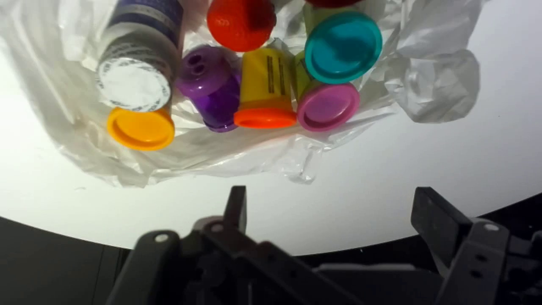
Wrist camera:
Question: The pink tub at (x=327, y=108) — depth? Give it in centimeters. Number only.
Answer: 24.2

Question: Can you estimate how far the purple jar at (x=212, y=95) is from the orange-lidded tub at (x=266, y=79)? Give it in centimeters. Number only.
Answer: 4.5

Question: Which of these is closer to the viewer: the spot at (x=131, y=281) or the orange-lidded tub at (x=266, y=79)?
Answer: spot at (x=131, y=281)

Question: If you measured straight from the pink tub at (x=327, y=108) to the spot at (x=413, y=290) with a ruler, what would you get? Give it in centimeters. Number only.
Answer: 17.2

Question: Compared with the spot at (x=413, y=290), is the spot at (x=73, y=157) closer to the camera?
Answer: No

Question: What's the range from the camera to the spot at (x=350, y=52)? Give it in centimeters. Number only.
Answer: 20.6

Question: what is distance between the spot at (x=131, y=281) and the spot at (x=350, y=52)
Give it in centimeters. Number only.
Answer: 18.2

